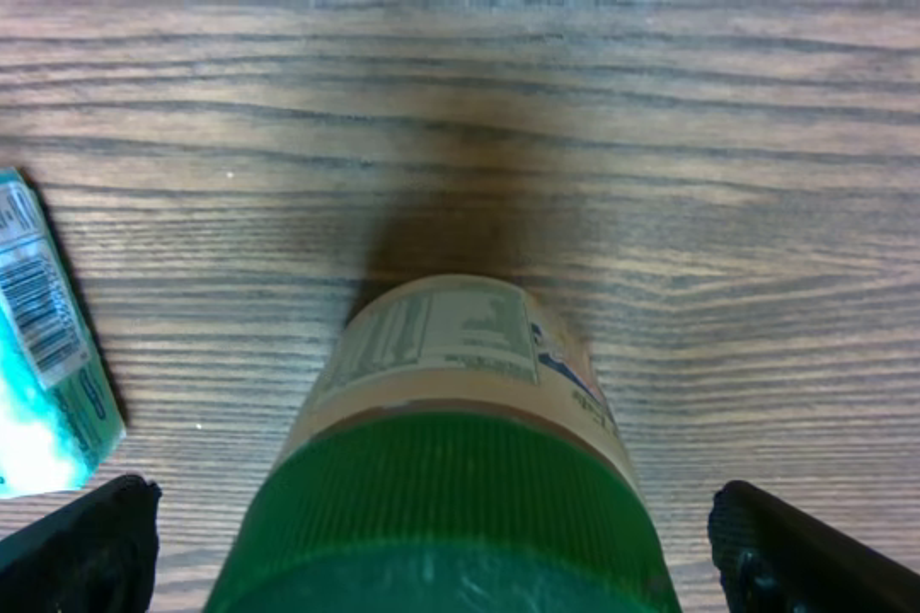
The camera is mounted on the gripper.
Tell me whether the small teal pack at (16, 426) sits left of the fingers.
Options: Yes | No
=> Yes
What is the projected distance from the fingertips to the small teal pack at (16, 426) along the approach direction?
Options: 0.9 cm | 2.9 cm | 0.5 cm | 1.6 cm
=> 2.9 cm
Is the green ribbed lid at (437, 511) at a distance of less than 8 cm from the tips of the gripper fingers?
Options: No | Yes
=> Yes
